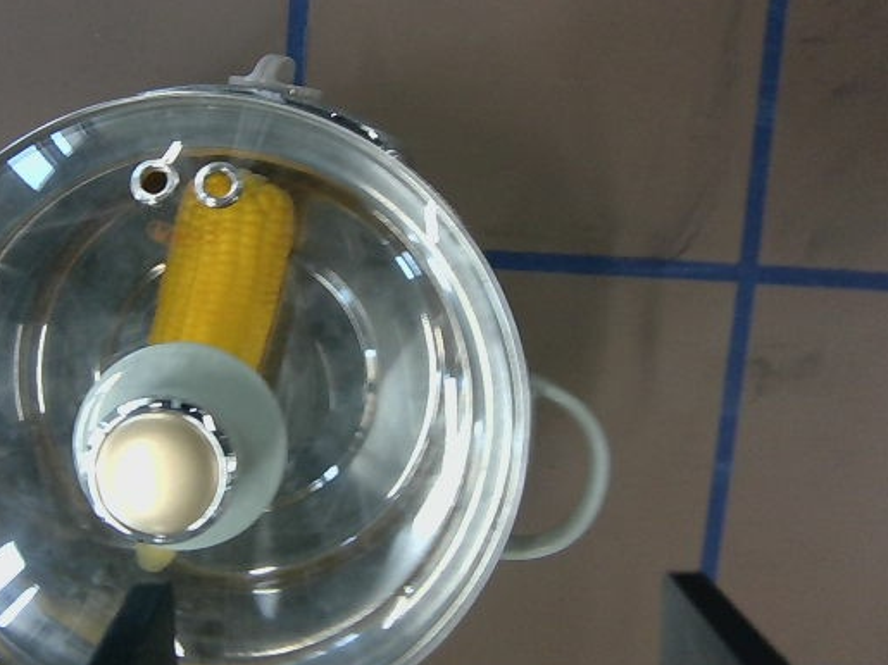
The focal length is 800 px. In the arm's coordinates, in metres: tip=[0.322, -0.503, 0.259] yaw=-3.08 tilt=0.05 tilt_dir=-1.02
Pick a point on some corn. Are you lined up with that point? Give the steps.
Corn: pixel (228, 255)
Spot straight below the gripper: (390, 401)
Gap right in the picture ≈ -0.066 m
Gap up in the picture ≈ 0.068 m
Picture right, in the arm's axes = (cos(yaw), sin(yaw)) = (cos(-3.08), sin(-3.08)) = (-0.998, -0.062)
Picture up, in the arm's axes = (-sin(yaw), cos(yaw)) = (0.062, -0.998)
Move = gap right · picture right + gap up · picture up = -0.066 · (-0.998, -0.062) + 0.068 · (0.062, -0.998) = (0.070, -0.064) m
Target = tip + move = (0.322, -0.503) + (0.070, -0.064) = (0.392, -0.567) m
Length of the move = √(0.070² + (-0.064)²) = 0.095 m
Lined up (within 0.02 m)? 0.095 ≥ 0.02, so no
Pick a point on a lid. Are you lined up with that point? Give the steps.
Lid: pixel (342, 431)
Spot straight below the gripper: (390, 401)
Gap right in the picture ≈ -0.024 m
Gap up in the picture ≈ -0.017 m
Picture right, in the arm's axes = (cos(yaw), sin(yaw)) = (cos(-3.08), sin(-3.08)) = (-0.998, -0.062)
Picture up, in the arm's axes = (-sin(yaw), cos(yaw)) = (0.062, -0.998)
Move = gap right · picture right + gap up · picture up = -0.024 · (-0.998, -0.062) + (-0.017) · (0.062, -0.998) = (0.023, 0.018) m
Target = tip + move = (0.322, -0.503) + (0.023, 0.018) = (0.345, -0.485) m
Length of the move = √(0.023² + 0.018²) = 0.029 m
Lined up (within 0.02 m)? 0.029 ≥ 0.02, so no
